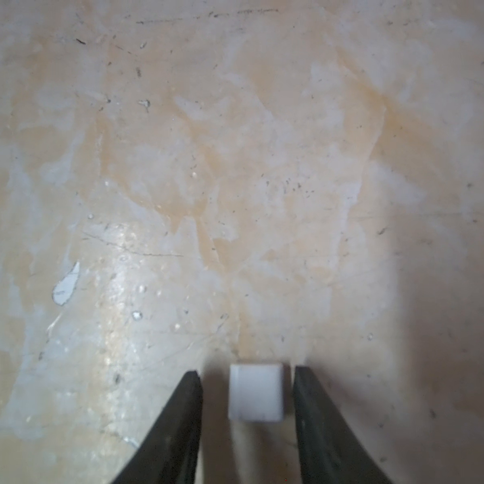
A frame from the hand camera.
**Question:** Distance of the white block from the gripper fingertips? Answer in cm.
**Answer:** 0.5

